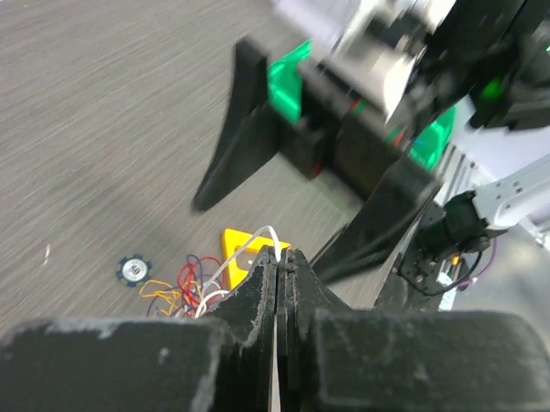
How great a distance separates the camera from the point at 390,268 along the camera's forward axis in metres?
0.617

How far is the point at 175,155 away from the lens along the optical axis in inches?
21.59

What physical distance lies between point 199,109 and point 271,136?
37.0 centimetres

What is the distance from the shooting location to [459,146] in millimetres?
860

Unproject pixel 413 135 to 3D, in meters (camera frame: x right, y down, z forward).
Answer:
(0.089, -0.045, 0.236)

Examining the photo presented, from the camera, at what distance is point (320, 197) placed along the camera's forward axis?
62.3 centimetres

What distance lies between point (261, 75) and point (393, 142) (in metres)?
0.088

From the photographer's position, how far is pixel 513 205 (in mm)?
503

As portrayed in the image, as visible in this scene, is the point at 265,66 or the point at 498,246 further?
the point at 498,246

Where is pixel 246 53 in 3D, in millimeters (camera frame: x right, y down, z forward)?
(-16, -86, 212)

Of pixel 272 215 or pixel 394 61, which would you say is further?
pixel 272 215

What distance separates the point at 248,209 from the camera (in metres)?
0.557

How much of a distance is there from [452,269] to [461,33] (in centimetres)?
55.9

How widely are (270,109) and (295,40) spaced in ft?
2.030

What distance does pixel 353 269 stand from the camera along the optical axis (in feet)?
0.764

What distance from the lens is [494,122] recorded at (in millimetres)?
254

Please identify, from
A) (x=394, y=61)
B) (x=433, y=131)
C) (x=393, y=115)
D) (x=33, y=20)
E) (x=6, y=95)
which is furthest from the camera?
(x=433, y=131)

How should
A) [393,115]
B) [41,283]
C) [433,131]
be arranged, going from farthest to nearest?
[433,131] → [41,283] → [393,115]

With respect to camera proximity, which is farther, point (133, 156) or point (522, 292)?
point (522, 292)

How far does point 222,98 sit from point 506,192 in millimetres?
460

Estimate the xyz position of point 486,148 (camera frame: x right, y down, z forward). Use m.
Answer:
(0.481, -0.130, 0.826)

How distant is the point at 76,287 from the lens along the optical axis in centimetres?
42.2

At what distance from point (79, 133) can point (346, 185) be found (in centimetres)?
40.4
